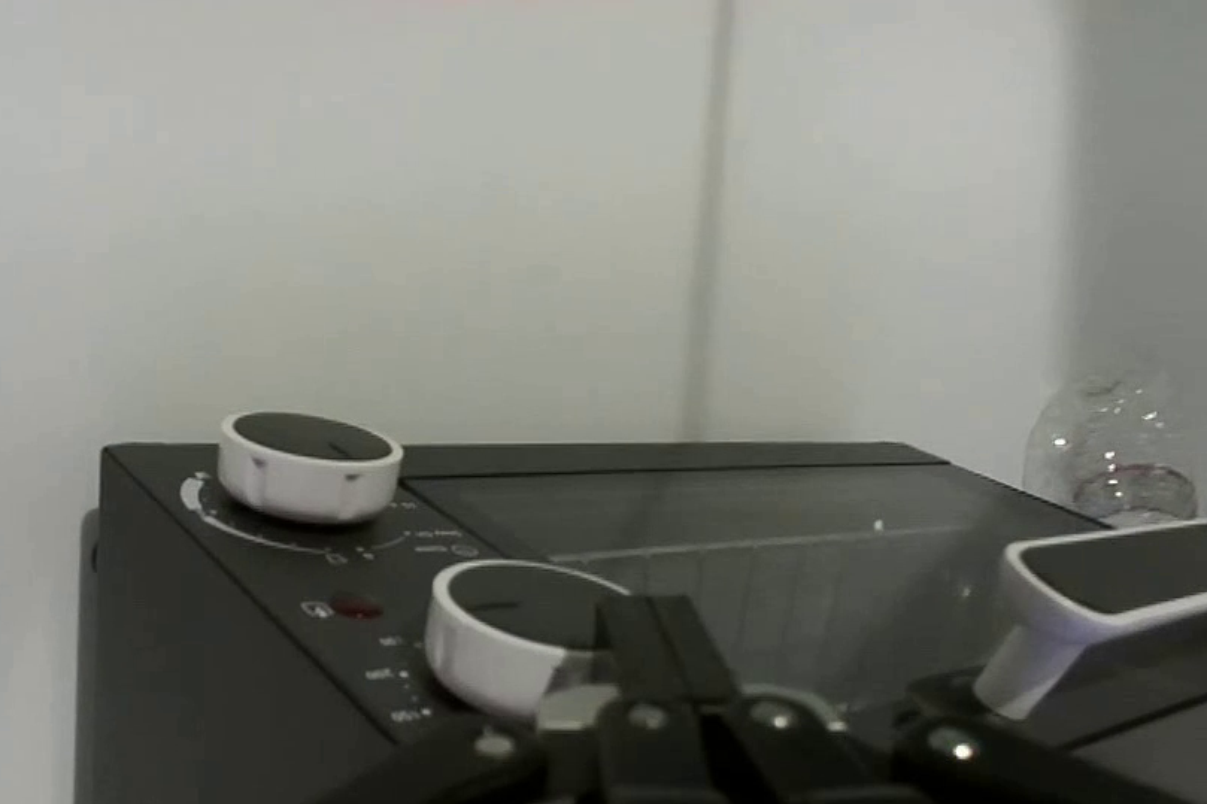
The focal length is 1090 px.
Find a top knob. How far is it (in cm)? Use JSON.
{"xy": [306, 467], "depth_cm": 23.1}
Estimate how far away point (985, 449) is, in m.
0.544
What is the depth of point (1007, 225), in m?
0.502
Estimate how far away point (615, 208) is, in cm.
36.7
